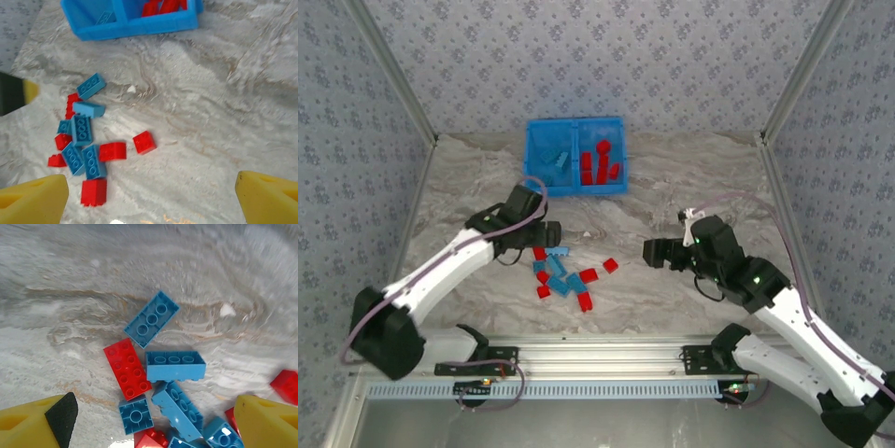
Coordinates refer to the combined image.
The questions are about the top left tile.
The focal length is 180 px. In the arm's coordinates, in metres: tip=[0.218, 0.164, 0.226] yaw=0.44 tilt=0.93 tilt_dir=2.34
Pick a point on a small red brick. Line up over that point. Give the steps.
Small red brick: pixel (144, 142)
Going straight down, the gripper lands at: (207, 188)
Error right in the image ≈ -0.093 m
Error up in the image ≈ 0.077 m
Image right, in the arm's axes = (cos(yaw), sin(yaw)) = (cos(0.44), sin(0.44)) = (0.905, 0.426)
Image up, in the arm's axes = (-sin(yaw), cos(yaw)) = (-0.426, 0.905)
Move = error right * image right + error up * image up = -0.093 * (0.905, 0.426) + 0.077 * (-0.426, 0.905) = (-0.117, 0.030) m
New position = tip + move = (0.218, 0.164) + (-0.117, 0.030) = (0.101, 0.194) m
Distance to move = sqrt((-0.117)^2 + 0.030^2) = 0.121 m
Lined up already (within 0.02 m)? 0.121 >= 0.02, so no
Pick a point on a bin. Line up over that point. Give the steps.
Bin: pixel (135, 28)
Going straight down, the gripper lands at: (207, 188)
Error right in the image ≈ -0.097 m
Error up in the image ≈ 0.317 m
Image right, in the arm's axes = (cos(yaw), sin(yaw)) = (cos(0.44), sin(0.44)) = (0.905, 0.426)
Image up, in the arm's axes = (-sin(yaw), cos(yaw)) = (-0.426, 0.905)
Move = error right * image right + error up * image up = -0.097 * (0.905, 0.426) + 0.317 * (-0.426, 0.905) = (-0.223, 0.246) m
New position = tip + move = (0.218, 0.164) + (-0.223, 0.246) = (-0.005, 0.410) m
Distance to move = sqrt((-0.223)^2 + 0.246^2) = 0.332 m
Lined up already (within 0.02 m)? 0.332 >= 0.02, so no
